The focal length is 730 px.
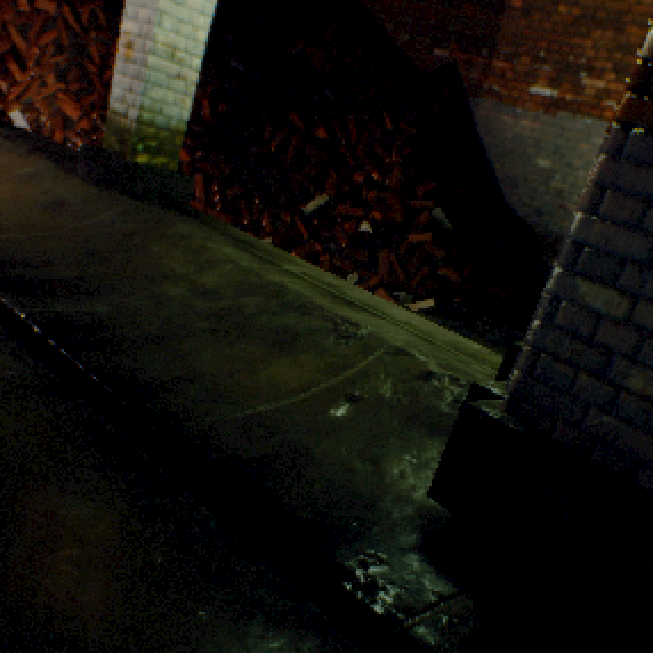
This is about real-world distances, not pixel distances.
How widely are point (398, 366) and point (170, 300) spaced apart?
4.57 feet

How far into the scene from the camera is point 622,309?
7.56ft

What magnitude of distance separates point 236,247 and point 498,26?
19.3 feet

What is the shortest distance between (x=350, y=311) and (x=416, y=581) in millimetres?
2021

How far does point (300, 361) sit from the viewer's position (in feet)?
11.5

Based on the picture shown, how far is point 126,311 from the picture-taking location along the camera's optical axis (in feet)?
12.7

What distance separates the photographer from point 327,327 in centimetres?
374

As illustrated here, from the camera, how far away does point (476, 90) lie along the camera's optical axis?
9.40 m

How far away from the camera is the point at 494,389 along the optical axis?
2.86 metres

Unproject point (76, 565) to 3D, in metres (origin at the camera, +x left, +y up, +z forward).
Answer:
(0.70, -0.68, 2.01)

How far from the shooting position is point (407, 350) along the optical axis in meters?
3.52

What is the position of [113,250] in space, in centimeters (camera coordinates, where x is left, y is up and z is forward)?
(131, 44, 465)

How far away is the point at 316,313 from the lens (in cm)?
385

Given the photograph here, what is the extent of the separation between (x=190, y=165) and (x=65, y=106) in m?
1.37

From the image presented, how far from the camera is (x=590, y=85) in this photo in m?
8.35

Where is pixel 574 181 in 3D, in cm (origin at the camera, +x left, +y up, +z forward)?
(-283, 160, 845)

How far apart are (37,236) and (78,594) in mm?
3375
